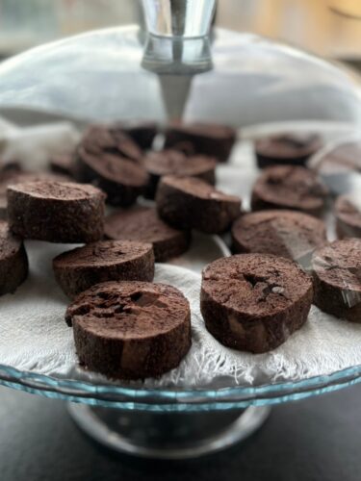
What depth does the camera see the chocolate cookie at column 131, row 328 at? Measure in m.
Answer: It's roughly 0.392 metres from the lens.
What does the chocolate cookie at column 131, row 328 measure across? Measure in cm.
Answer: 5.0 centimetres or so.
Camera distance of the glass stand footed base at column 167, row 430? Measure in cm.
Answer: The glass stand footed base at column 167, row 430 sits about 49.7 centimetres away.
